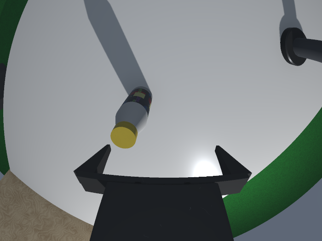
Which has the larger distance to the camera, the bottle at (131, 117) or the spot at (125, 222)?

the bottle at (131, 117)

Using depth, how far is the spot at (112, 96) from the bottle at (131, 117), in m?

about 0.137 meters

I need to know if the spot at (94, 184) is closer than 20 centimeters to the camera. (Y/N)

Y

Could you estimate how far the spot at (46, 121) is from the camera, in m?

about 0.324 meters

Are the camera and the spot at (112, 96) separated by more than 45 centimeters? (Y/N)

N

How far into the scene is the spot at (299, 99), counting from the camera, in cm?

about 27.0 centimeters

